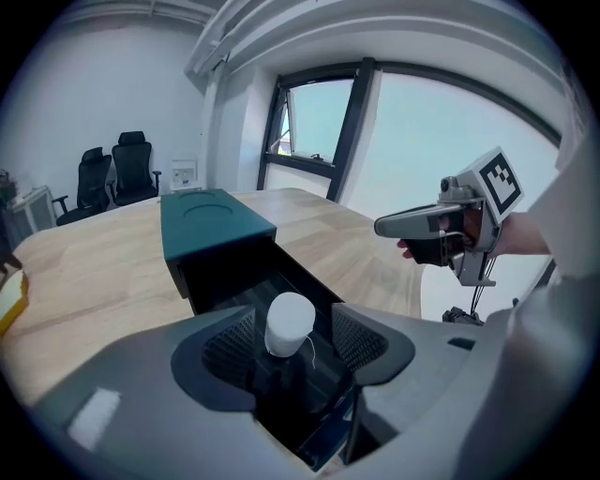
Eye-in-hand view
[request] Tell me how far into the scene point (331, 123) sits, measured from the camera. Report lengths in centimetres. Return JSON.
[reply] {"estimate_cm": 104.9}
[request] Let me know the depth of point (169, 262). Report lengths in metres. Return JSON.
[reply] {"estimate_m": 0.114}
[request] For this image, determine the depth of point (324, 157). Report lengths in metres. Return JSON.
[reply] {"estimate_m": 1.308}
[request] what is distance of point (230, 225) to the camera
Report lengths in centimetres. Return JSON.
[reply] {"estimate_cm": 19.0}
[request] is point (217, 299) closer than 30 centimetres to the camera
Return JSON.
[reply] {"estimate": true}
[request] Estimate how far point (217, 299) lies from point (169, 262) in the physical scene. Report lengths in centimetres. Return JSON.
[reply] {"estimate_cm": 7.6}
